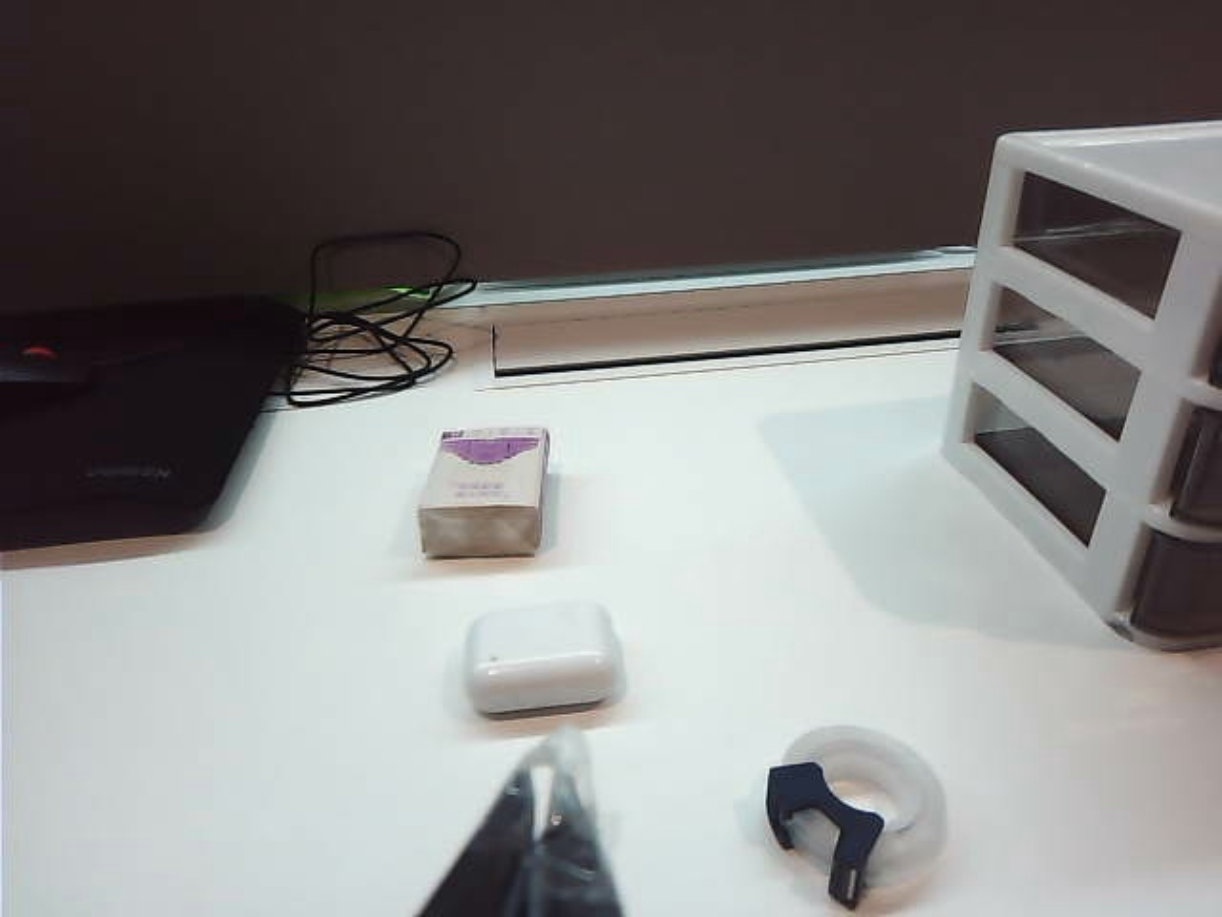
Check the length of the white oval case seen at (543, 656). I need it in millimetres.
55 millimetres end to end.
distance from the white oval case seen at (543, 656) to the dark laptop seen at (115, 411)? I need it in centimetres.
Straight line: 31.4 centimetres.
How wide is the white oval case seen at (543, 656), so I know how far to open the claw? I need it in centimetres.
I'd estimate 3.9 centimetres.
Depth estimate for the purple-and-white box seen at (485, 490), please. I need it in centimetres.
Roughly 38.6 centimetres.
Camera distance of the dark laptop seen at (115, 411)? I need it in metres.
About 0.472 metres from the camera.
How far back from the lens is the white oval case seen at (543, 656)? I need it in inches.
It's 12.0 inches away.
